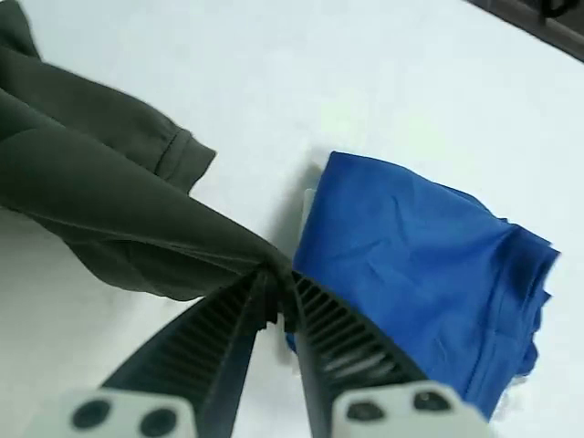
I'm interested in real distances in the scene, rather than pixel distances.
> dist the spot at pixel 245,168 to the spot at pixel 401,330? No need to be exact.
14 centimeters
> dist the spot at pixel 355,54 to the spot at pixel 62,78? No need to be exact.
20 centimeters
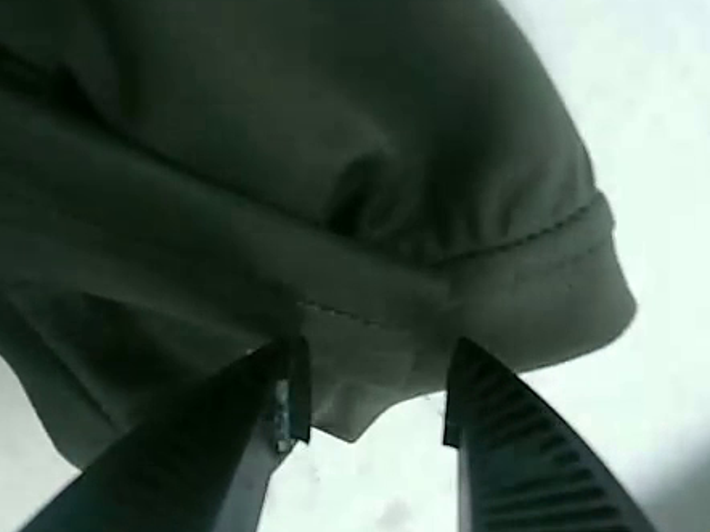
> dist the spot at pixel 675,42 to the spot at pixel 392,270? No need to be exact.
7 centimeters
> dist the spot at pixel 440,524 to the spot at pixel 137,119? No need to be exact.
12 centimeters
